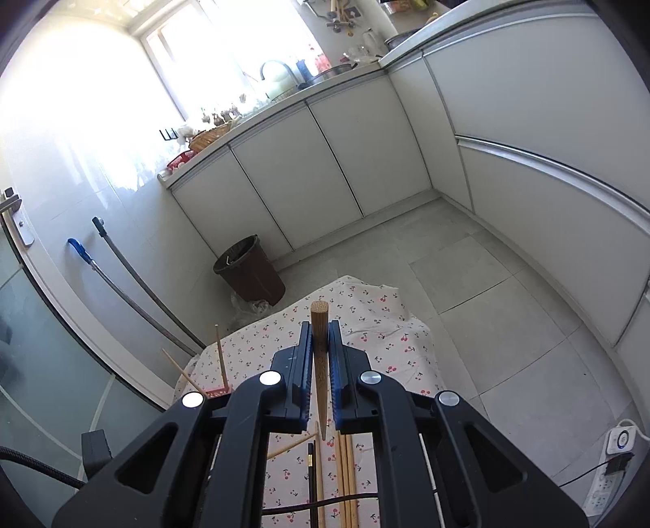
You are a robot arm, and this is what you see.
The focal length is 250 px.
Say the depth of pixel column 237, row 150. Use cm.
102.9 centimeters
From where this photo was taken, how far away is pixel column 456, row 302? Use cm.
70.6 centimeters
Roughly how far is pixel column 456, row 302 from pixel column 160, row 326 in the actual scene? Use cm.
93.7 centimeters
Give the depth of pixel column 474, row 272 relative to the camera. Use cm.
75.2 centimeters
does pixel column 304, row 75 sit further than 50 centimeters away from the lens
Yes
